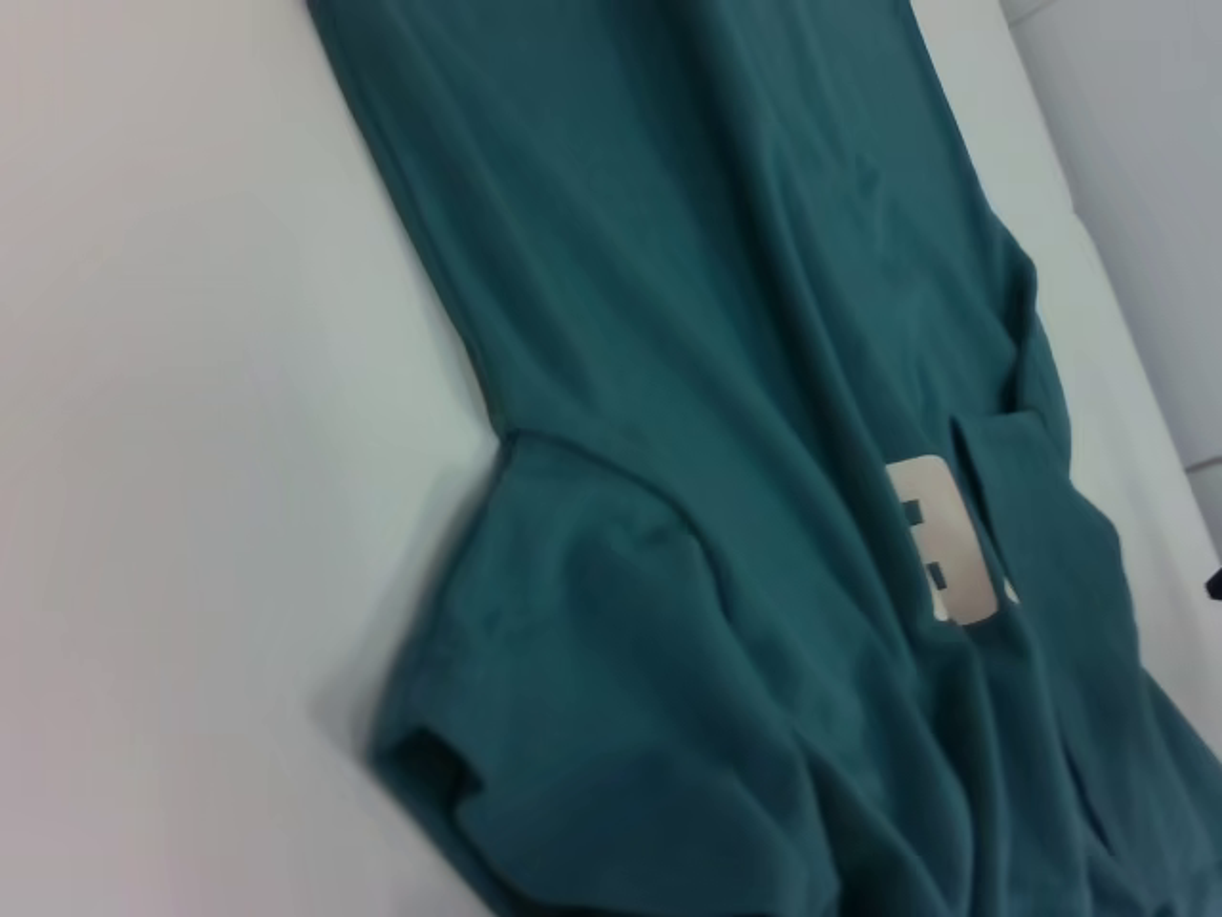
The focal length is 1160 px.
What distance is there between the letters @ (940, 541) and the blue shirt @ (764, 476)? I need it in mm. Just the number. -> 76
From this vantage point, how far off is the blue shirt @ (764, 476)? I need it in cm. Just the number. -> 31.8
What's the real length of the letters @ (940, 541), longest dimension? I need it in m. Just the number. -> 0.054
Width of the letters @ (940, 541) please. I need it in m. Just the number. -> 0.020
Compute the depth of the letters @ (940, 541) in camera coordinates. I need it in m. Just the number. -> 0.361
